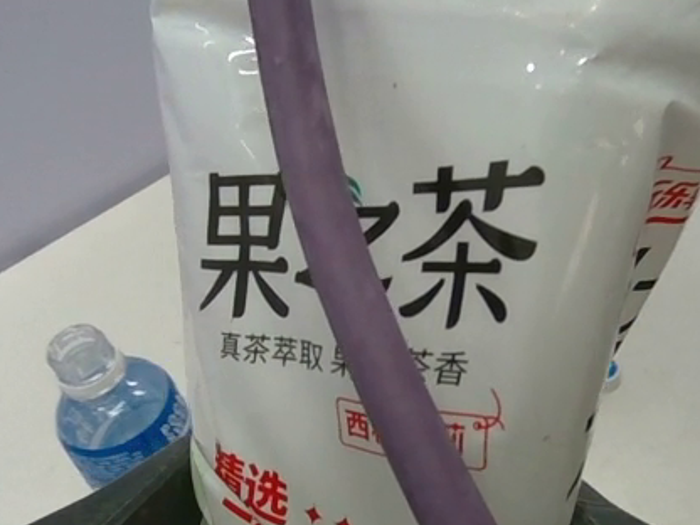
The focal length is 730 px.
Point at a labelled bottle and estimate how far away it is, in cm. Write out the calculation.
Location: (123, 416)
Opposite edges: (55, 426), (153, 363)
Span in the image = sqrt((153 - 55)^2 + (426 - 363)^2) = 117 px
Real span ≈ 5.4 cm
Distance = focal length * real span / span in the image = 730 * 5.4 / 117 = 33.7 cm
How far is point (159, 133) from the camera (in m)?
0.75
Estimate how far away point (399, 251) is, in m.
0.09
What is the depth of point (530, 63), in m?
0.08
